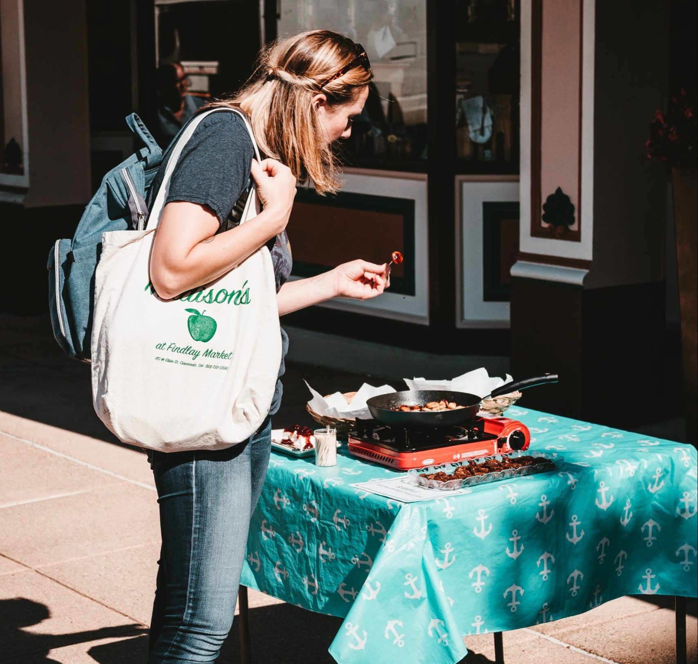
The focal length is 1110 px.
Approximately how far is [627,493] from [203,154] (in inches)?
59.8

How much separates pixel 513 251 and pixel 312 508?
16.9 ft

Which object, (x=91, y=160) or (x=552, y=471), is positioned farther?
(x=91, y=160)

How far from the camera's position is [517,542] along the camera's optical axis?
113 inches

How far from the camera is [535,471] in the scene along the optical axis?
2951 millimetres

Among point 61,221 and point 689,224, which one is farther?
point 61,221

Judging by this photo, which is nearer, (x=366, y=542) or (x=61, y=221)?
(x=366, y=542)

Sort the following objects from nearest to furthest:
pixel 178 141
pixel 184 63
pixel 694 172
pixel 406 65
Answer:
pixel 178 141 → pixel 694 172 → pixel 406 65 → pixel 184 63

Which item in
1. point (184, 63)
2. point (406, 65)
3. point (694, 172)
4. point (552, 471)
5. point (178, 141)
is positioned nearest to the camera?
point (178, 141)

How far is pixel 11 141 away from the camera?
406 inches

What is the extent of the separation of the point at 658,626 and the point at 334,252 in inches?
203

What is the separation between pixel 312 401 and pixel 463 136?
4910 mm

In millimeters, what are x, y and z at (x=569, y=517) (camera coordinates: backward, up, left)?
(-2957, -493, -585)

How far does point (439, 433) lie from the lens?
307 centimetres

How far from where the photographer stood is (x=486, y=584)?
9.26 ft

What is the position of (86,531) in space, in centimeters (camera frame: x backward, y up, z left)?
(-503, -90, 119)

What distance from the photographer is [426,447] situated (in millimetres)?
3004

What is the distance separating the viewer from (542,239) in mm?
6527

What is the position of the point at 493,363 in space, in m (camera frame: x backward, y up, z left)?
(-7.89, -0.22, -1.02)

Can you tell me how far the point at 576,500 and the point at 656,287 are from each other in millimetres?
3907

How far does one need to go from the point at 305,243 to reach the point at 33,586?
497 centimetres

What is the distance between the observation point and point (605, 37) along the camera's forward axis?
611 centimetres

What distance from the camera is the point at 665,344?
327 inches
